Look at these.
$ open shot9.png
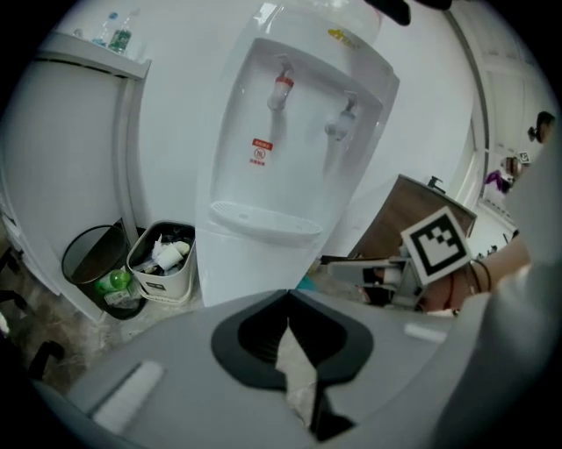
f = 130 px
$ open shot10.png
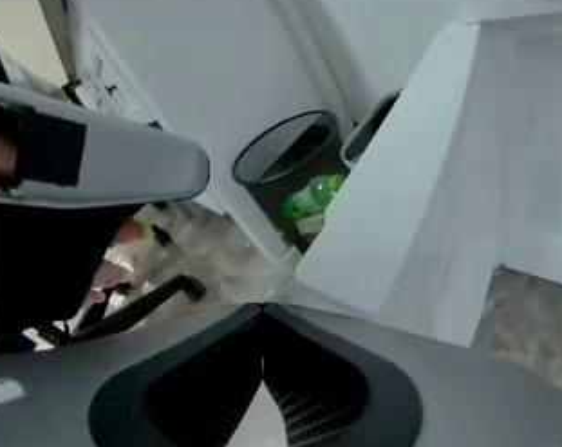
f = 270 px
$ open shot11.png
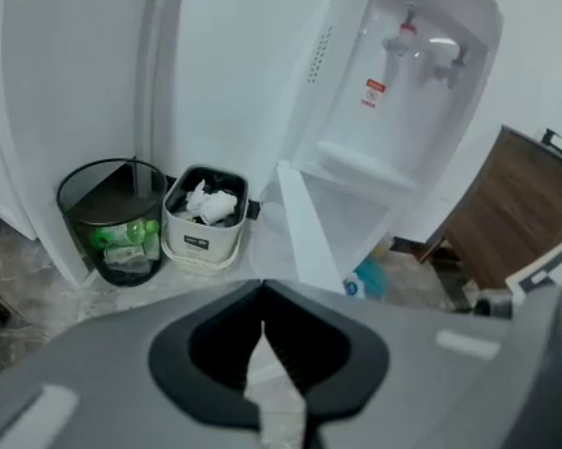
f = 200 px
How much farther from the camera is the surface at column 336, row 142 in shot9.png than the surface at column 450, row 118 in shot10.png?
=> 95 millimeters
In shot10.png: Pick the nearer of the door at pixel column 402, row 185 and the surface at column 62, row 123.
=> the surface at column 62, row 123
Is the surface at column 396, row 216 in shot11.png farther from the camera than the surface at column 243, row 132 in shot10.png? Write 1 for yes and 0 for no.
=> 0
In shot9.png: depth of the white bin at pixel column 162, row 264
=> 312 millimeters
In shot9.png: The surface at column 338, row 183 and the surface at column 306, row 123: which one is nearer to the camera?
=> the surface at column 306, row 123
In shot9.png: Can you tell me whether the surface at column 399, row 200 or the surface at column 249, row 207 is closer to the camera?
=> the surface at column 249, row 207
